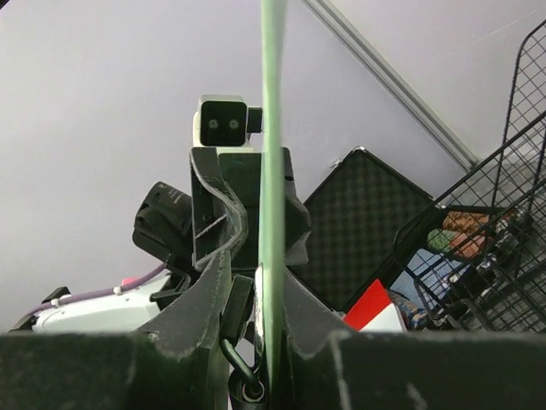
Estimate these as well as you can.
When you look at this photo, can you tell me which of the two, pixel [105, 123] or pixel [282, 307], is positioned farther away from the camera that took it? Tell me briefly. Of the pair pixel [105, 123] and pixel [282, 307], the one farther out is pixel [105, 123].
What distance separates pixel [17, 44] from the camera? Tell me briefly. The depth of pixel [17, 44] is 788 mm.
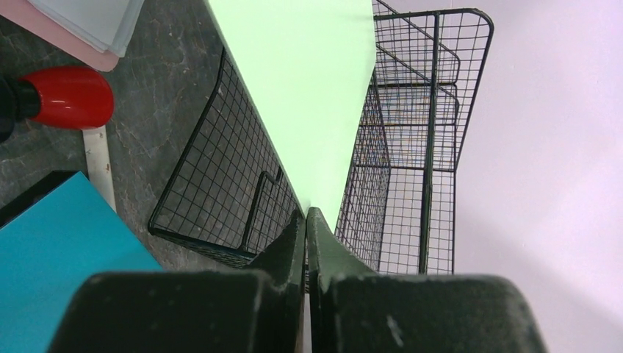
When you look at this photo, can you tell me which of the two, pixel [339, 195] or pixel [147, 171], is positioned farther away from the camera that took it? Tell me briefly. Of the pair pixel [339, 195] and pixel [147, 171], the one farther out is pixel [147, 171].
What distance separates pixel [18, 20] from the camera? Tell me briefly. The depth of pixel [18, 20] is 144 mm.
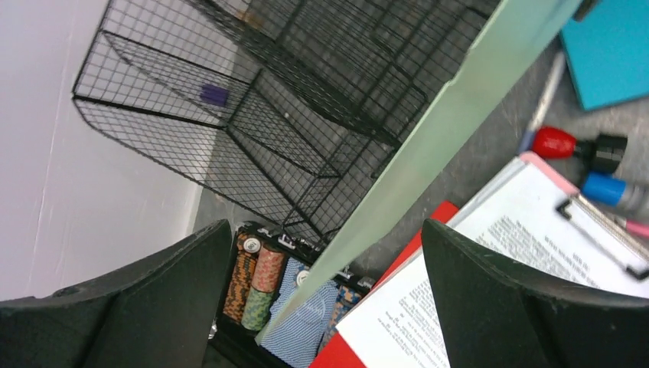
When you look at this photo, can you tell me which of the two, pixel [144, 50] or pixel [468, 44], is positioned farther away from the camera that took it? Tell me briefly. Of the pair pixel [144, 50] and pixel [468, 44], the one farther out is pixel [144, 50].
What distance separates pixel [38, 47] from the camera? Tell me briefly. The depth of pixel [38, 47] is 400 mm.
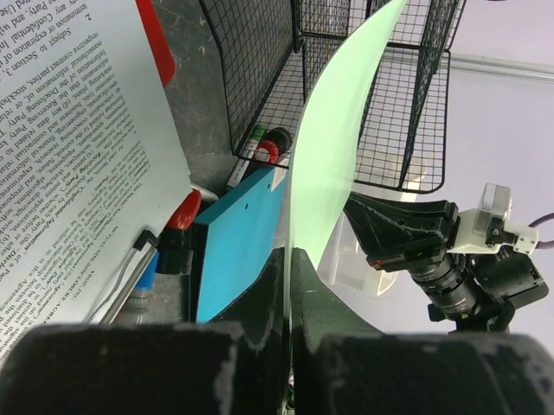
When you look at this photo, can you tell me which of the two, pixel [112, 233] or pixel [335, 311], is positioned farther away from the camera that took it? Tell me briefly. Of the pair pixel [112, 233] and pixel [335, 311], the one farther out is pixel [112, 233].
What distance separates pixel [509, 121] from the camera? Tell me briefly. The depth of pixel [509, 121] is 876 mm.
